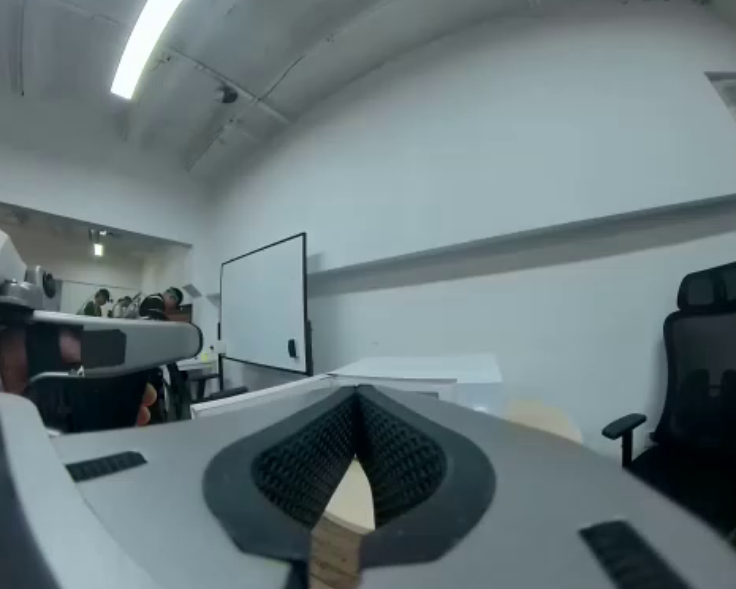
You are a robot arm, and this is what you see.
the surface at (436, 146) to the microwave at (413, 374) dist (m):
1.2
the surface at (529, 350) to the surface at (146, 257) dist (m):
5.1
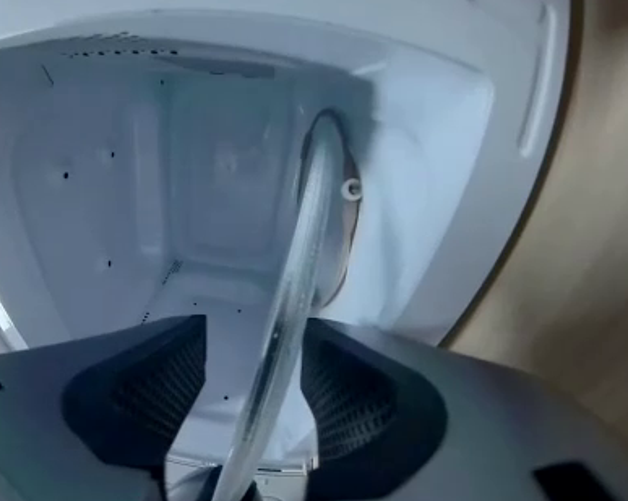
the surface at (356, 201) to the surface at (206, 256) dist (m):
0.3
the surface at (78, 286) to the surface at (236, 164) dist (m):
0.2
